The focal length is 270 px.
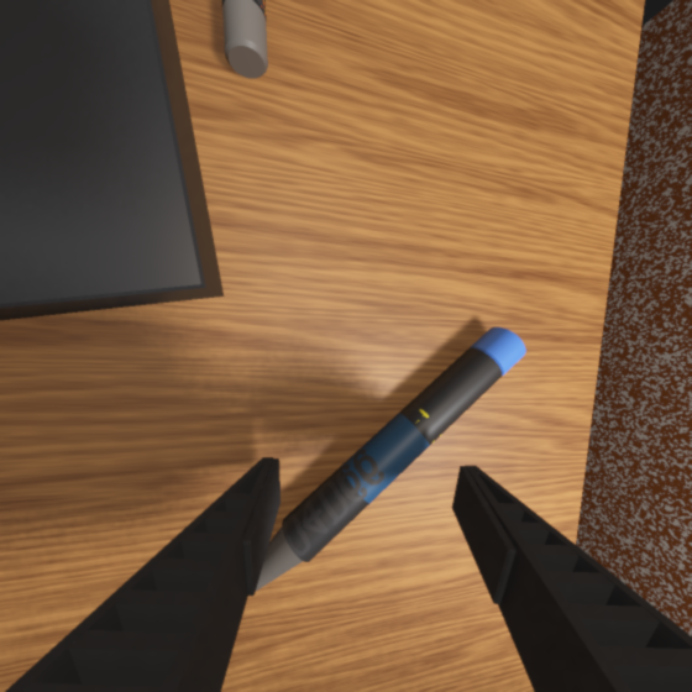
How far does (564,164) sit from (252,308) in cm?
15.4

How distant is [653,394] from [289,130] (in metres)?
0.528

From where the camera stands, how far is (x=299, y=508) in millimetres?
98

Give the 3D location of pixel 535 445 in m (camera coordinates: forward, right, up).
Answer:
(0.133, 0.094, -0.049)

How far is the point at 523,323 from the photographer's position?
12.5 centimetres

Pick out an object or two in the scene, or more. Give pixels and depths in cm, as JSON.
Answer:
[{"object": "marker", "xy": [389, 452], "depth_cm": 9.7}]

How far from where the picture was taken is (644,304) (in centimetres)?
37.3

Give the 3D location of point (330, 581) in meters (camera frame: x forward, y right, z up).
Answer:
(0.112, -0.006, -0.099)

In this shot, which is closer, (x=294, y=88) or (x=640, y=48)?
(x=294, y=88)

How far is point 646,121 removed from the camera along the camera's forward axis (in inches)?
14.92

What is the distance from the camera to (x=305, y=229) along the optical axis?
0.323 ft

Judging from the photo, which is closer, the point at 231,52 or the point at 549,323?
the point at 231,52

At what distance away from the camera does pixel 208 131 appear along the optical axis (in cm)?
8.9

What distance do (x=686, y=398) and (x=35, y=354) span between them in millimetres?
576

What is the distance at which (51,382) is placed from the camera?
84mm

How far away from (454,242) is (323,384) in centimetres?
8.1

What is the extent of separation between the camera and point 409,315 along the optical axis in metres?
0.111

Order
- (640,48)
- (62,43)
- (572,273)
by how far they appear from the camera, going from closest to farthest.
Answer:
(62,43) < (572,273) < (640,48)
